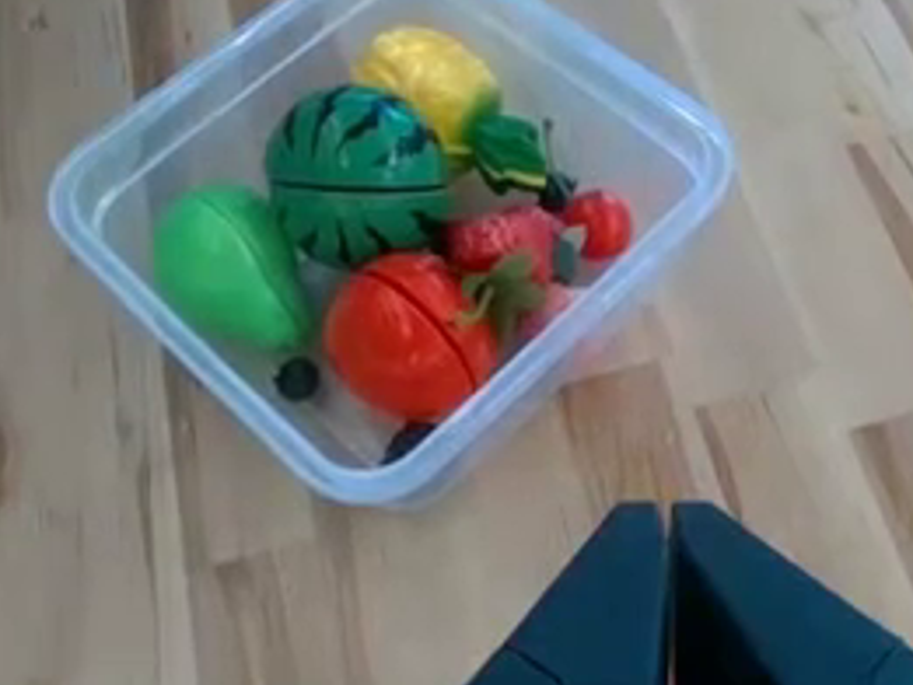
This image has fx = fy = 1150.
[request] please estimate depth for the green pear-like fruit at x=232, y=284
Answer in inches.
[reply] 14.7 inches
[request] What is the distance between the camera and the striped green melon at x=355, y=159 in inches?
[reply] 14.4 inches
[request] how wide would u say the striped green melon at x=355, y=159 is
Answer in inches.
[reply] 2.3 inches
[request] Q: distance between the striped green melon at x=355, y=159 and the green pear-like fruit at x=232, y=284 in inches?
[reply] 2.3 inches
